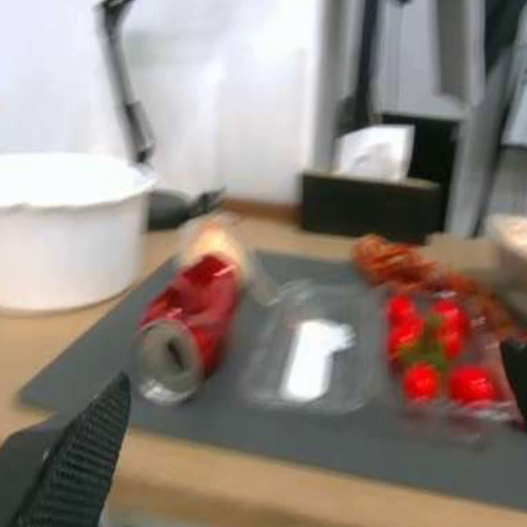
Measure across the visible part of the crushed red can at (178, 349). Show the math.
True span ≈ 12.7 cm
Edges: (162, 403), (206, 255)
Span in pixels = √((206 − 162)² + (403 − 255)²) = 154 px
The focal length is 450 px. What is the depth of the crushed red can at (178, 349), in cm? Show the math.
Depth = focal length × true span / span in pixels = 450 × 12.7 / 154 = 37.1 cm
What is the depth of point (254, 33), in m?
0.837
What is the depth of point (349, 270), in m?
0.640
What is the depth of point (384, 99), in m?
2.642
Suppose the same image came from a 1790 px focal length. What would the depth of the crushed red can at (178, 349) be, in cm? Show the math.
Depth = focal length × true span / span in pixels = 1790 × 12.7 / 154 = 147.6 cm
